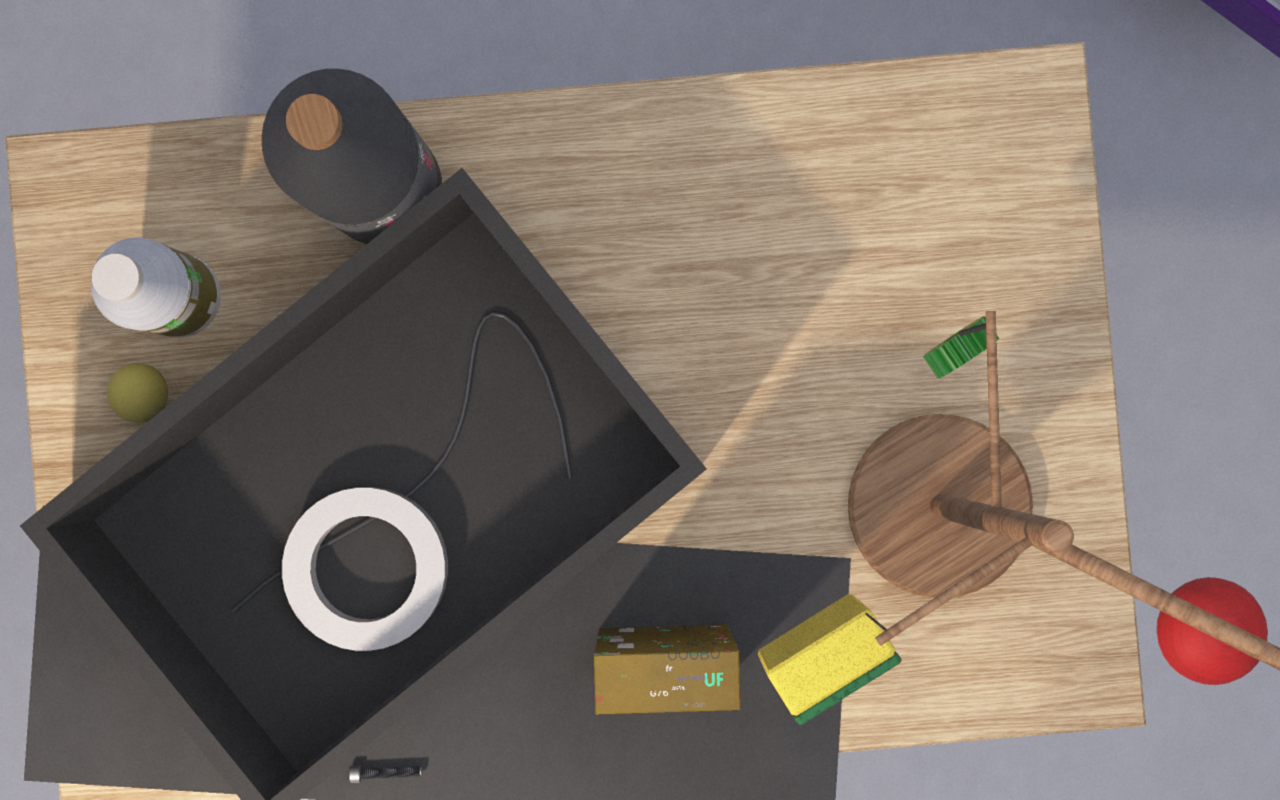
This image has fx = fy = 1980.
i need the depth for the ball at x=137, y=392
(1) 2.0 metres
(2) 1.4 metres
Answer: 2
Is it more than 0.64 metres from the camera to the surface at x=153, y=452?
(1) Yes
(2) No
Answer: 1
Give the depth of the box at x=666, y=669 relative to the camera.
(1) 1.3 metres
(2) 0.7 metres
(3) 2.2 metres
Answer: 1
